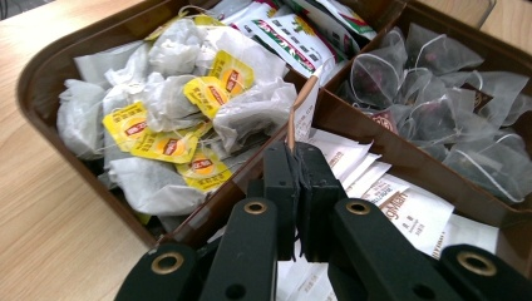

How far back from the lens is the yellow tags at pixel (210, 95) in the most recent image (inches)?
6.4

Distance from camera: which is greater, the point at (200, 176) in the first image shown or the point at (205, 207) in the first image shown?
point at (200, 176) in the first image shown

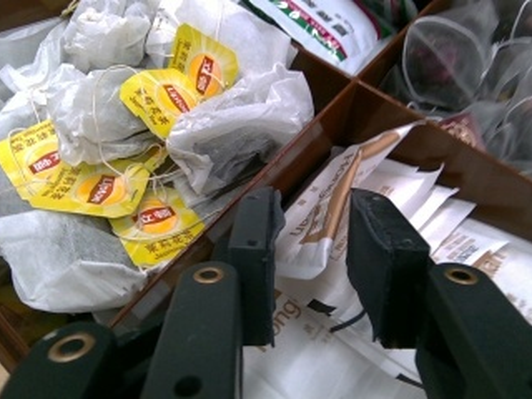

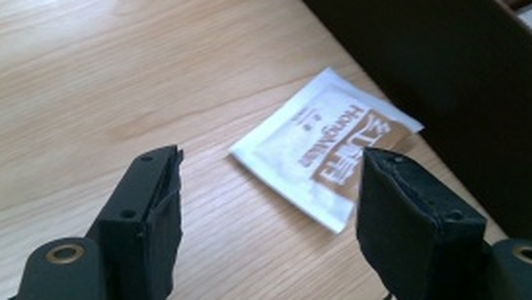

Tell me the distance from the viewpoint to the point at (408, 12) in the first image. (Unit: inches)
8.6

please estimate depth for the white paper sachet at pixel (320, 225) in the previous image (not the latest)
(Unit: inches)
4.6

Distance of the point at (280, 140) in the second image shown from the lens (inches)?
5.1

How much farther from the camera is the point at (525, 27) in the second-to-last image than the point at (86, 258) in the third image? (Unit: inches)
3.7

